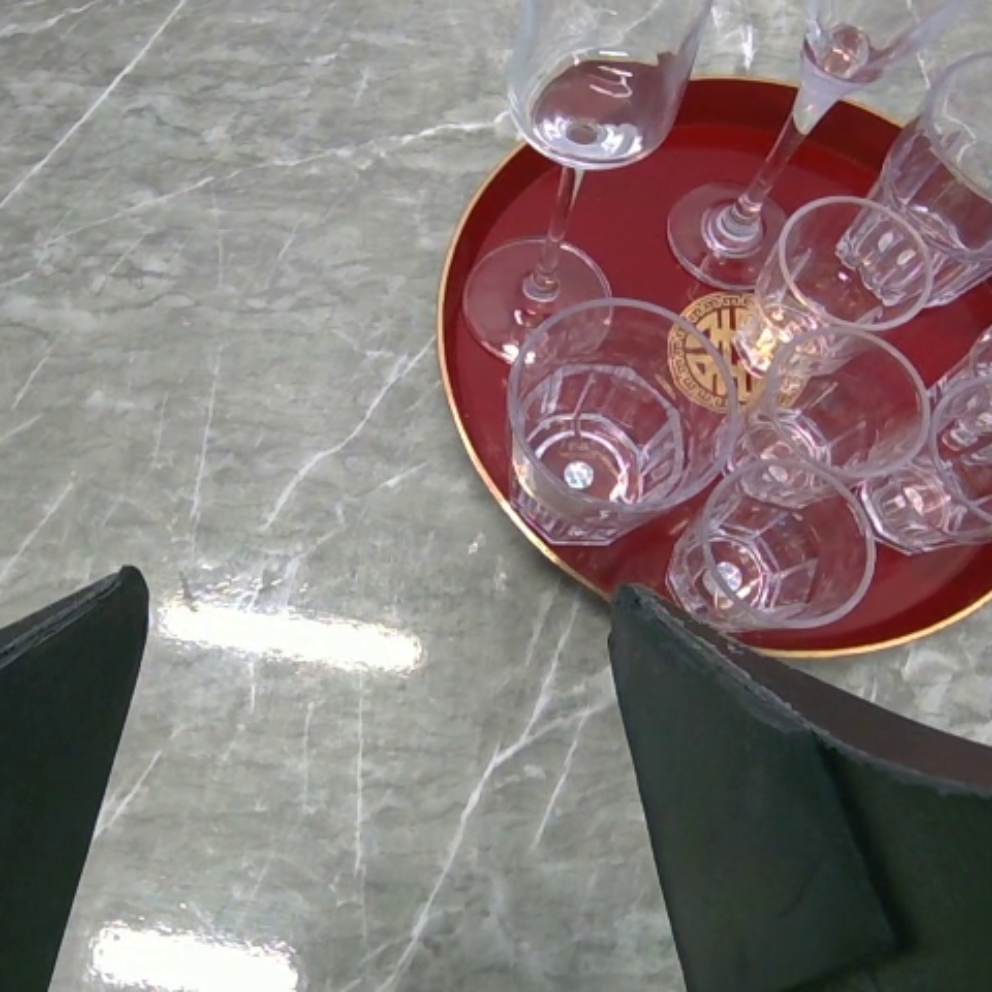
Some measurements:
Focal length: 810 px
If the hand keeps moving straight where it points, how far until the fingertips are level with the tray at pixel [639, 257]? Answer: 28.0 centimeters
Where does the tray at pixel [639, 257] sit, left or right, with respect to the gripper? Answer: Right
